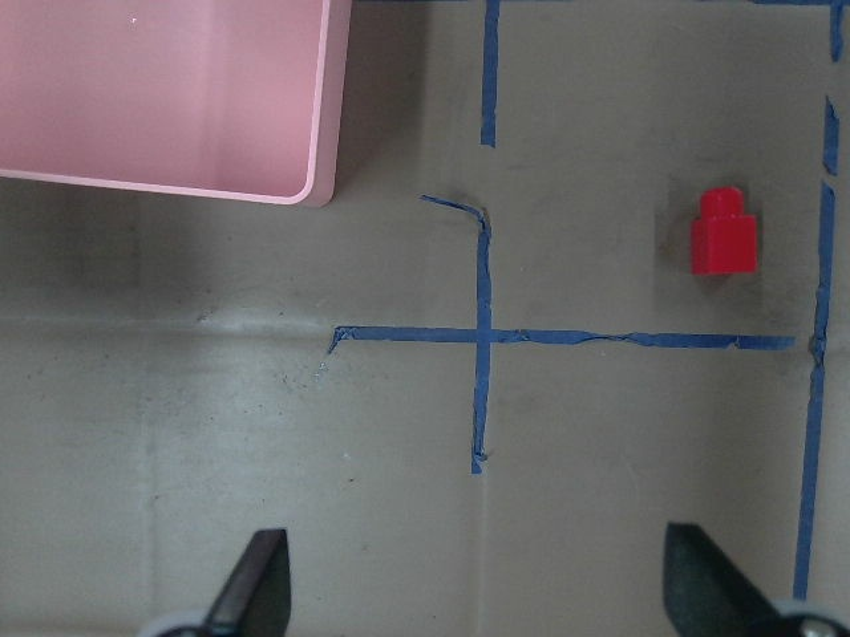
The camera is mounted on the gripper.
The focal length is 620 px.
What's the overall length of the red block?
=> Somewhere around 0.059 m.
